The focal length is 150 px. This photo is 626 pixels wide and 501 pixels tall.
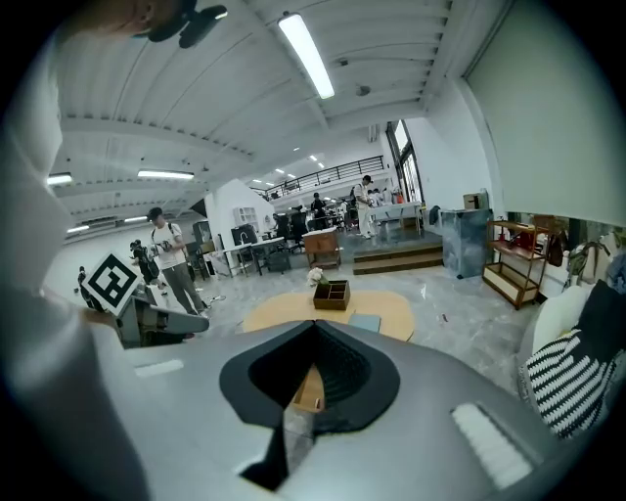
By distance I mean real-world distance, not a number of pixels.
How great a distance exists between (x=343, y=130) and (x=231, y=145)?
2.220 metres

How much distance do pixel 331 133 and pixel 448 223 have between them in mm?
2488

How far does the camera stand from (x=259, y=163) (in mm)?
3062

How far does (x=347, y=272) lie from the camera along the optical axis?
98.04 inches

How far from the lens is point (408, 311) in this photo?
24.24 inches

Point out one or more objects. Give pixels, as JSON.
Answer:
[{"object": "drawer", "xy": [307, 387]}]

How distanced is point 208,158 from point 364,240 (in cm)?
405.6

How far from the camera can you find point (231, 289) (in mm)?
2895

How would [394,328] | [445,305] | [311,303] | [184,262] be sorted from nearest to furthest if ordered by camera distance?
1. [394,328]
2. [311,303]
3. [445,305]
4. [184,262]

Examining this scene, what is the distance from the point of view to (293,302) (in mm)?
982

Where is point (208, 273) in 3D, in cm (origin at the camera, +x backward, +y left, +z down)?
(-397.7, 324.7, 76.6)

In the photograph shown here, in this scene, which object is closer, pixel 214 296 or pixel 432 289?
pixel 432 289

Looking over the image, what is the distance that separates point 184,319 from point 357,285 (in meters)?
2.005

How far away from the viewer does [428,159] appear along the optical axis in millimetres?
2225

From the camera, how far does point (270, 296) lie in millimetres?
2202

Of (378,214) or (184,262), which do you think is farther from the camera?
(378,214)

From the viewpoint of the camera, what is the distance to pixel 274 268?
3637 mm

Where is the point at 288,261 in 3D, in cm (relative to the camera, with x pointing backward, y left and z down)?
(-351.6, 62.1, 31.4)
